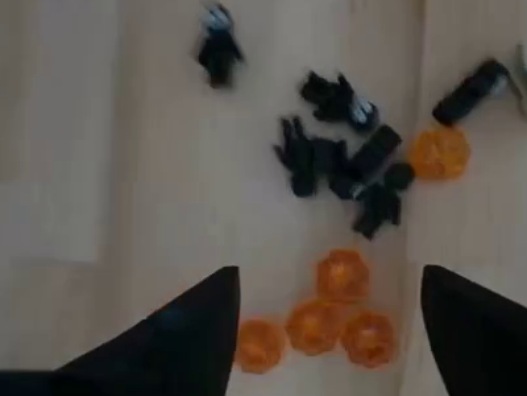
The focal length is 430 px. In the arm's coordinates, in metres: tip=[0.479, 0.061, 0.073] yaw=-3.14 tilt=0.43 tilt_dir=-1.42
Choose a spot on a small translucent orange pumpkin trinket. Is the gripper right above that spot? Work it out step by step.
Small translucent orange pumpkin trinket: at (343, 269)
Going straight down, the gripper lands at: (319, 266)
Gap right in the picture ≈ 0.010 m
Gap up in the picture ≈ -0.001 m
Picture right, in the arm's axes = (cos(yaw), sin(yaw)) = (cos(-3.14), sin(-3.14)) = (-1.000, -0.002)
Picture up, in the arm's axes = (-sin(yaw), cos(yaw)) = (0.002, -1.000)
Move = gap right * picture right + gap up * picture up = 0.010 * (-1.000, -0.002) + (-0.001) * (0.002, -1.000) = (-0.010, 0.001) m
New position = tip + move = (0.479, 0.061) + (-0.010, 0.001) = (0.469, 0.062) m
Length of the move = sqrt((-0.010)^2 + 0.001^2) = 0.010 m
Lined up (within 0.02 m)? 0.010 < 0.02, so yes
